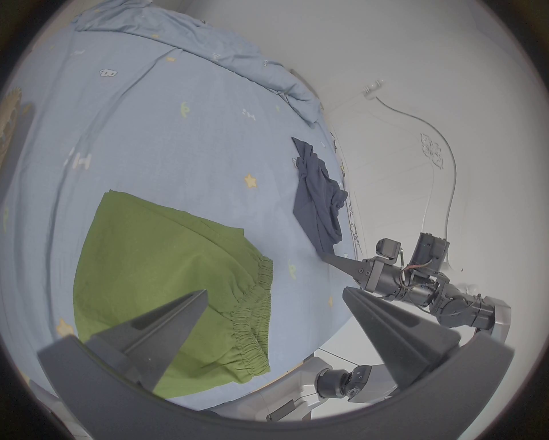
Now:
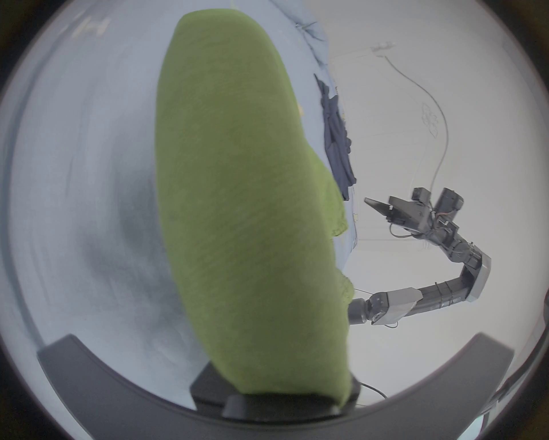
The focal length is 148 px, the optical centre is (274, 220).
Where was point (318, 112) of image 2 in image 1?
[292, 174]
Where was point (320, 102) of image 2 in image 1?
[295, 164]
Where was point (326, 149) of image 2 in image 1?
[295, 212]
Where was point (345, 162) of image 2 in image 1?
[326, 220]
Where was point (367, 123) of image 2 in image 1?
[367, 171]
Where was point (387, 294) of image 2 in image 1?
[371, 368]
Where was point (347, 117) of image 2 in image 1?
[347, 168]
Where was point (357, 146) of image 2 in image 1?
[359, 196]
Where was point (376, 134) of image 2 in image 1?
[377, 180]
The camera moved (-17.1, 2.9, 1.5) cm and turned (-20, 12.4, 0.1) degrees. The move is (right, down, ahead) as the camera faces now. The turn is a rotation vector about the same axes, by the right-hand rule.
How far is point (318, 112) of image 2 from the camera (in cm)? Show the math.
Match in image 1: (292, 174)
Lens distortion: too large to triangulate
Depth by eye ≈ 36.3 cm
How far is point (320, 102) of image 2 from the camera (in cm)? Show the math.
Match in image 1: (295, 164)
Lens distortion: too large to triangulate
Depth by eye ≈ 39.3 cm
